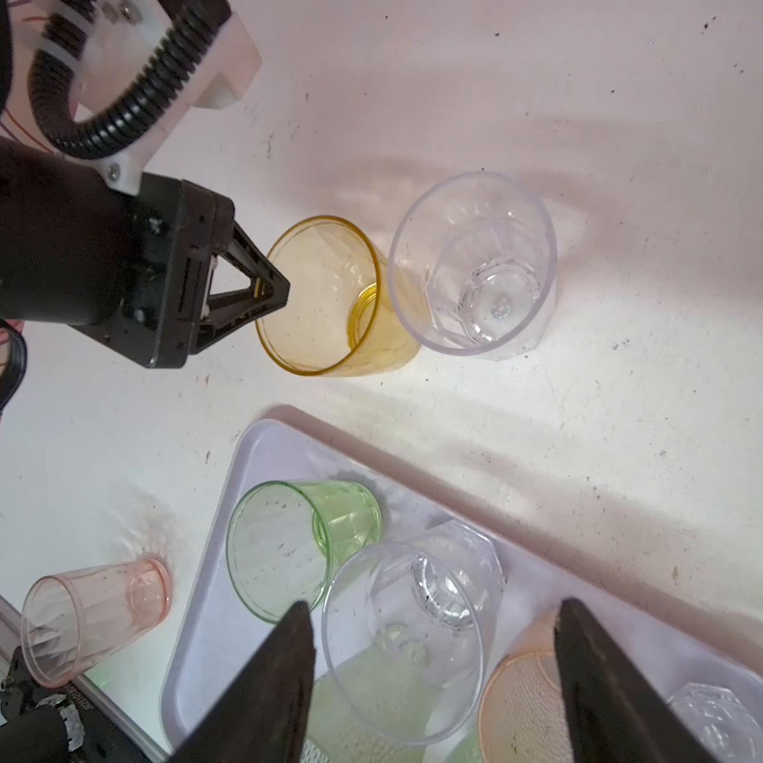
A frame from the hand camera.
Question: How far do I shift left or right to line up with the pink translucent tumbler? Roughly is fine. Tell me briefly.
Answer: It comes to 264 millimetres left.

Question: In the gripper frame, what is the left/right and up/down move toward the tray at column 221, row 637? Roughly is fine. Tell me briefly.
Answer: Go 173 millimetres left and 241 millimetres down.

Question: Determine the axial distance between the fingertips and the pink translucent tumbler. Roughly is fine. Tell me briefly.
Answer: Close to 152 millimetres.

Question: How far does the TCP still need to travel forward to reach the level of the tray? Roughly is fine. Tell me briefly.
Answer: 160 millimetres more.

